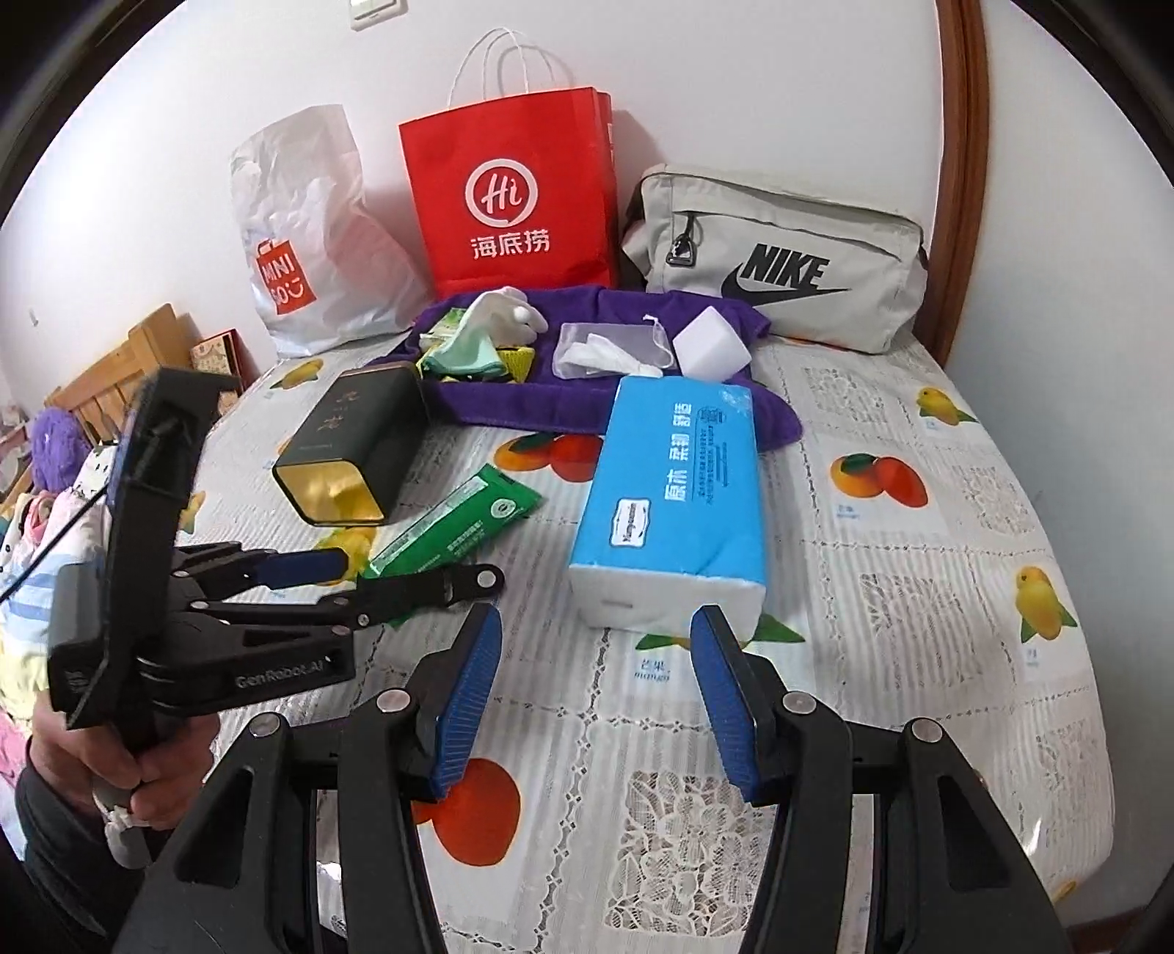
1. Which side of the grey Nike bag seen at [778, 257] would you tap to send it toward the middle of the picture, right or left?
right
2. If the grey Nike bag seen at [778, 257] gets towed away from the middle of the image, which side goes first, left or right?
right
